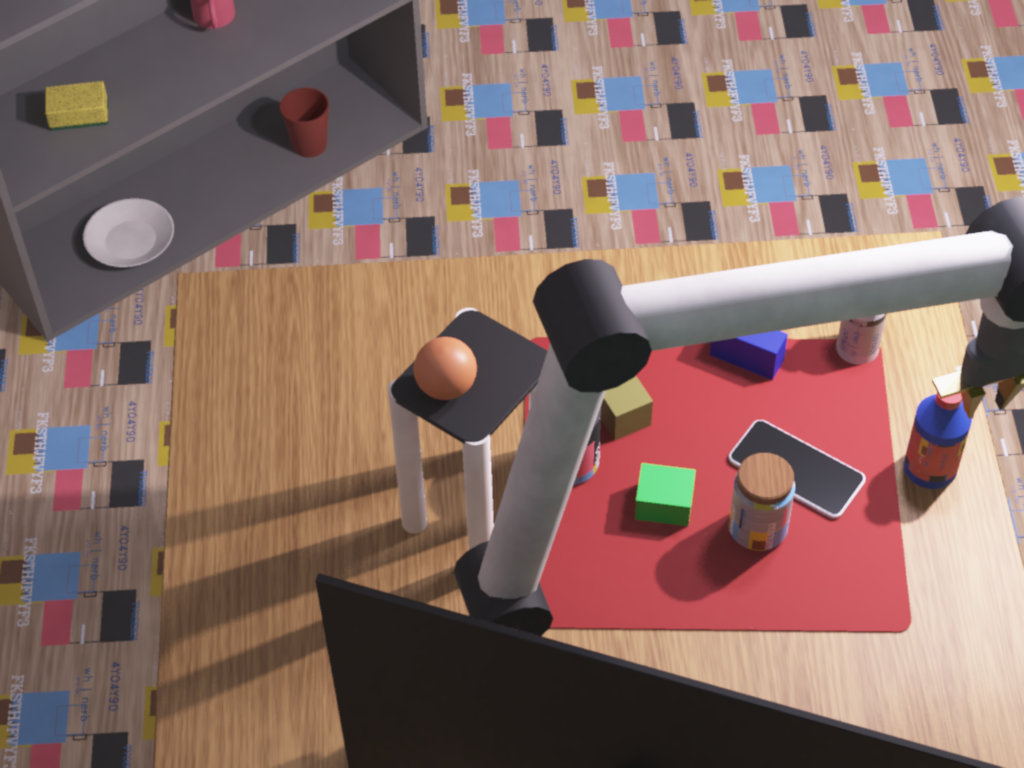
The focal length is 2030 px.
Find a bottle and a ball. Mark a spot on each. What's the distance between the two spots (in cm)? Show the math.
Bottle: at (937, 441), depth ≈ 234.4 cm
Ball: at (445, 368), depth ≈ 212.5 cm
Offset in the image plane ≈ 56.6 cm
Depth offset = 234.4 − 212.5 = 21.9 cm
Straight-line distance = √(offset in the image plane² + depth offset²) = √(56.6² + 21.9²) = 60.7 cm
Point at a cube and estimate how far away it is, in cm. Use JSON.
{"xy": [626, 409], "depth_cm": 243.1}
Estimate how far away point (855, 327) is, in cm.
247.5
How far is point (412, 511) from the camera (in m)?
2.35
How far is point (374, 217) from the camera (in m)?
3.58
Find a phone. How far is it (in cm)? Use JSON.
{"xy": [809, 465], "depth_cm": 243.0}
